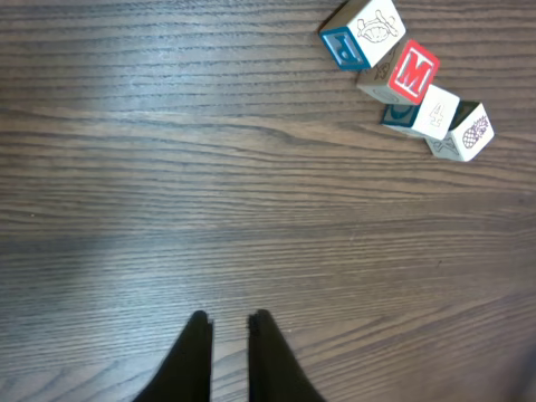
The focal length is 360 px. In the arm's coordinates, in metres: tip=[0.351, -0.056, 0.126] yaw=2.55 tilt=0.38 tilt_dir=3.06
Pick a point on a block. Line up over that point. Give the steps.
Block: at (363, 29)
Spot straight below the gripper: (149, 198)
Offset right in the picture ≈ 0.117 m
Offset up in the picture ≈ 0.097 m
Picture right, in the arm's axes = (cos(yaw), sin(yaw)) = (cos(2.55), sin(2.55)) = (-0.830, 0.558)
Picture up, in the arm's axes = (-sin(yaw), cos(yaw)) = (-0.558, -0.830)
Move = offset right × picture right + offset up × picture up = 0.117 × (-0.830, 0.558) + 0.097 × (-0.558, -0.830) = (-0.151, -0.015) m
Goal = tip + move = (0.351, -0.056) + (-0.151, -0.015) = (0.200, -0.071) m
Length of the move = √((-0.151)² + (-0.015)²) = 0.152 m
Lined up before the move (within 0.02 m)? 0.152 ≥ 0.02, so no
